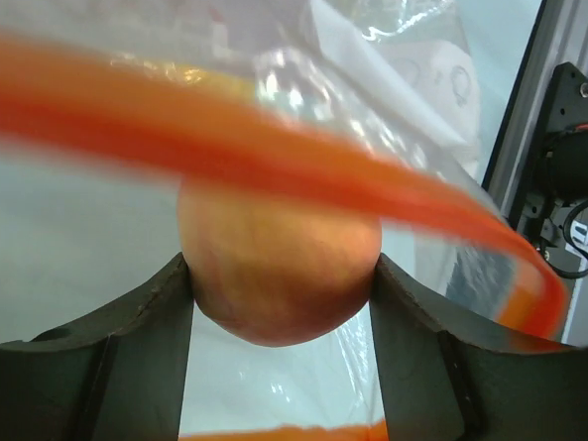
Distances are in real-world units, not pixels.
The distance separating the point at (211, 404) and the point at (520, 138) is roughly 0.333 metres.
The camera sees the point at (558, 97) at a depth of 0.352 metres.
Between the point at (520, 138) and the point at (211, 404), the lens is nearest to the point at (211, 404).
